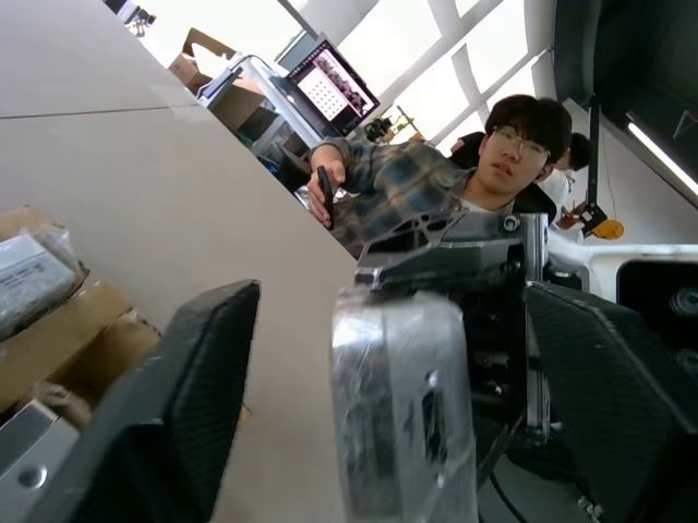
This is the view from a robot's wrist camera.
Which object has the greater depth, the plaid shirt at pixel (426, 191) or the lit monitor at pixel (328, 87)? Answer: the lit monitor
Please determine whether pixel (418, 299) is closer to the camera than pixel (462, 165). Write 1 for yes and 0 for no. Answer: 1
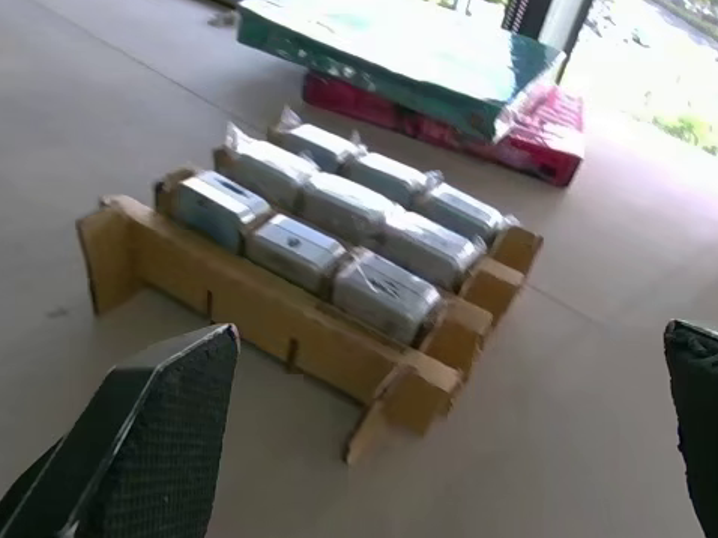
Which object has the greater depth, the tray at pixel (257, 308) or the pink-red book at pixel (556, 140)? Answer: the pink-red book
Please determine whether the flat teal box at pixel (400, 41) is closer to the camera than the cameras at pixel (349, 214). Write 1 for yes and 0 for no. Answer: 0
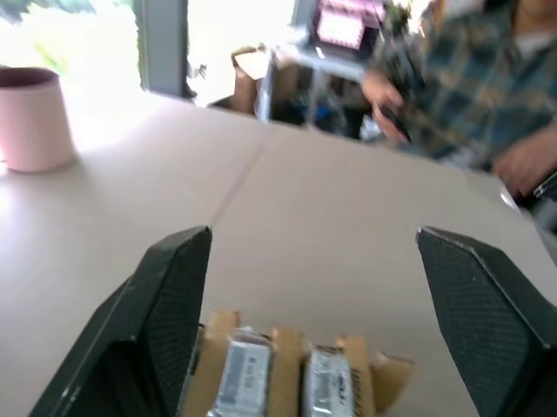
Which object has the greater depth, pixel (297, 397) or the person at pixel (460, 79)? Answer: the person at pixel (460, 79)
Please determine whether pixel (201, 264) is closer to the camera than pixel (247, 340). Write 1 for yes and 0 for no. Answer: 1
